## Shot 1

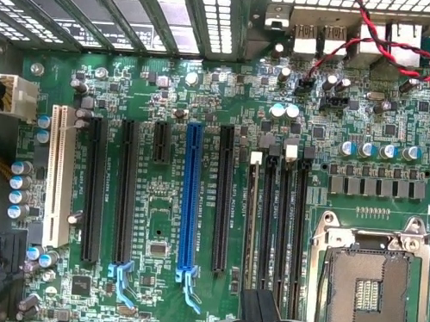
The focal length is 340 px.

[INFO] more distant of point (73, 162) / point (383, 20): point (73, 162)
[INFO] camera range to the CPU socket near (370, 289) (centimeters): 20.8
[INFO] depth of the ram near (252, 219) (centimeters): 21.3
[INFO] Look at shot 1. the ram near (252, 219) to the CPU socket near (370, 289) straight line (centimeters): 8.8
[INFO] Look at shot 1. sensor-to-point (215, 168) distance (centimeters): 21.8
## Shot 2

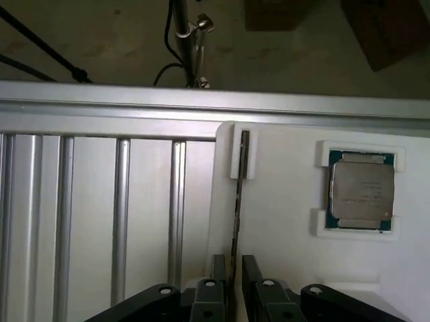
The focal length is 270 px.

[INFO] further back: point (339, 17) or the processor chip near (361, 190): point (339, 17)
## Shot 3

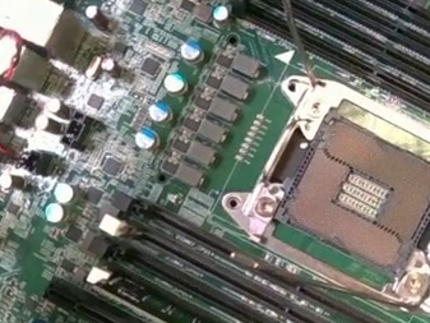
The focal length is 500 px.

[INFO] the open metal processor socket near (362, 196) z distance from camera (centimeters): 21.2
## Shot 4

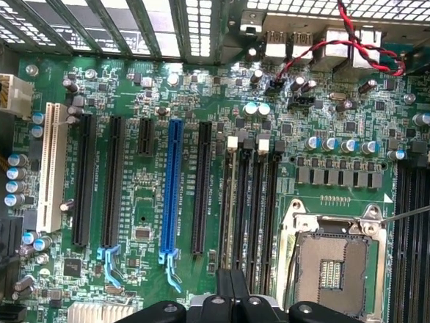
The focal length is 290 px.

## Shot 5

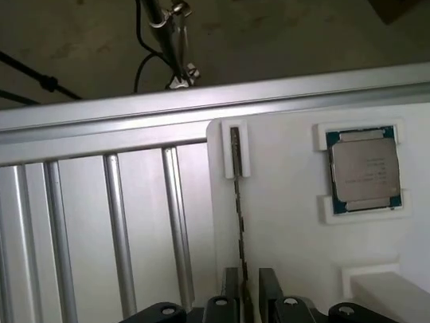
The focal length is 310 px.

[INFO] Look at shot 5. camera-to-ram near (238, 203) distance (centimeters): 18.9
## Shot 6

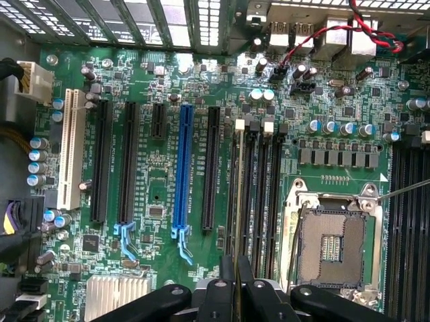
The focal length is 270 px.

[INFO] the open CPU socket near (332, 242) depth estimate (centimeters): 20.1
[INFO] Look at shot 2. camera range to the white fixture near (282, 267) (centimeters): 18.3
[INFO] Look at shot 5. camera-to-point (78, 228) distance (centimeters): 21.2
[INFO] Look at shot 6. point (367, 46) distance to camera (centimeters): 17.5
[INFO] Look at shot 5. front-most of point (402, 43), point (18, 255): point (18, 255)
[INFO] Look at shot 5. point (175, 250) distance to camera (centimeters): 21.4
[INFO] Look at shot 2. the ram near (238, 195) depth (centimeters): 16.7
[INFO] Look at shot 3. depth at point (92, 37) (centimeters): 22.5
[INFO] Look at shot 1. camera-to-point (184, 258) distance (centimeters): 20.6
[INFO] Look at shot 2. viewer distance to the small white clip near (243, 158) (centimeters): 16.0
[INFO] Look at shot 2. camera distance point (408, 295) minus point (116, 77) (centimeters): -84.1
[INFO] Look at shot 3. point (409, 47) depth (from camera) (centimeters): 21.1
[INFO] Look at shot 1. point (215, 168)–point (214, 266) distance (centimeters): 6.1
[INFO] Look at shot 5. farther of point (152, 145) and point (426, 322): point (152, 145)
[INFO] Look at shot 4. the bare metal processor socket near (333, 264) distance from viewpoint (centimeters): 20.4
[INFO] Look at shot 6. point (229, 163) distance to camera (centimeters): 20.2
